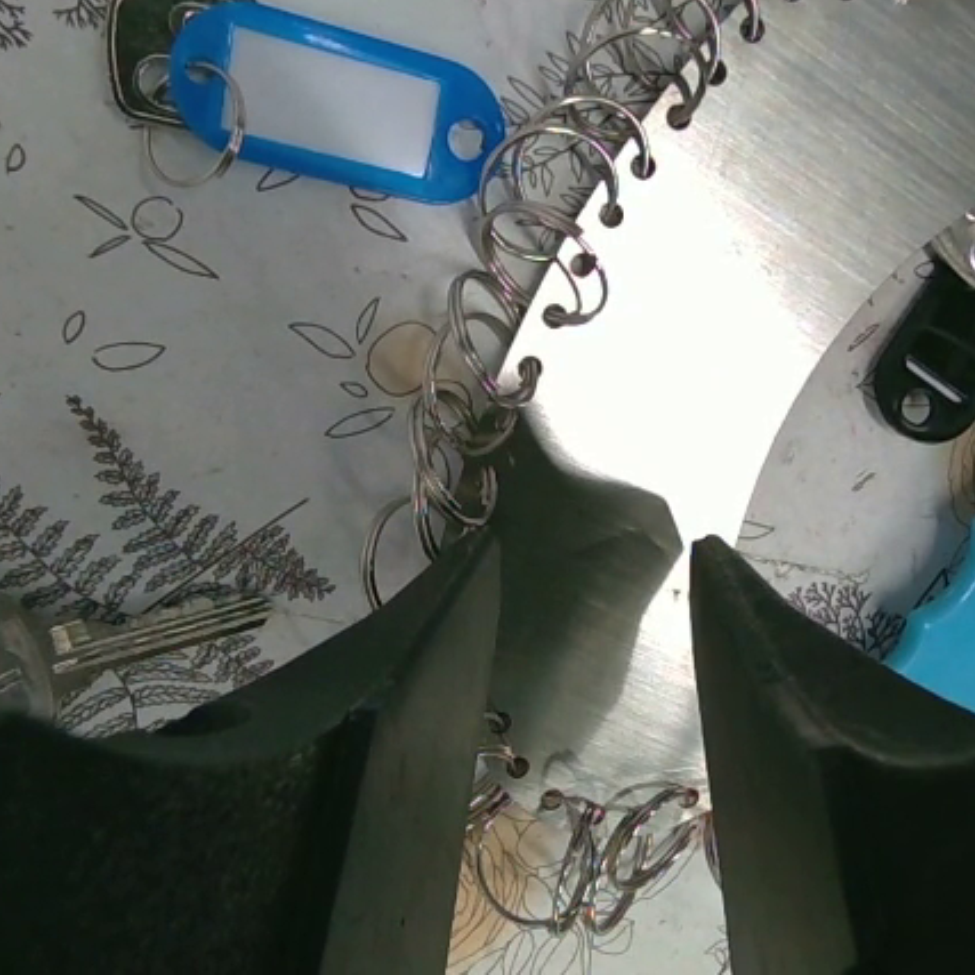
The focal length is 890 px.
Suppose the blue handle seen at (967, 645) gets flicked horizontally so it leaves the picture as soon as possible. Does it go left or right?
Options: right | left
right
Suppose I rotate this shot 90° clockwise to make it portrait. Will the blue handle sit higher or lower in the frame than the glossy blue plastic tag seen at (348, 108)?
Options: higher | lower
lower
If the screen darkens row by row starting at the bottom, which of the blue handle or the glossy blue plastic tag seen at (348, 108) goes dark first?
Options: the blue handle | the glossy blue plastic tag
the blue handle
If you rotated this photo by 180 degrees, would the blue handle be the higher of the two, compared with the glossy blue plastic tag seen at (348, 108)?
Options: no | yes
yes
